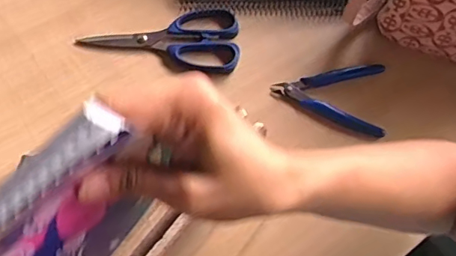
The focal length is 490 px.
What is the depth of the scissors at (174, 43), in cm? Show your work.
Edges: (75, 43), (237, 44)
Real span across the line of sight ~ 17.8 cm
Span in pixels = sqrt((237 - 75)**2 + (44 - 43)**2) = 162 px
Distance from the camera = focal length * real span / span in pixels = 490 * 17.8 / 162 = 53.8 cm
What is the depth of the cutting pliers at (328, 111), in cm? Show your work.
Edges: (270, 87), (384, 135)
Real span across the line of sight ~ 13.2 cm
Span in pixels = sqrt((384 - 270)**2 + (135 - 87)**2) = 124 px
Distance from the camera = focal length * real span / span in pixels = 490 * 13.2 / 124 = 52.2 cm
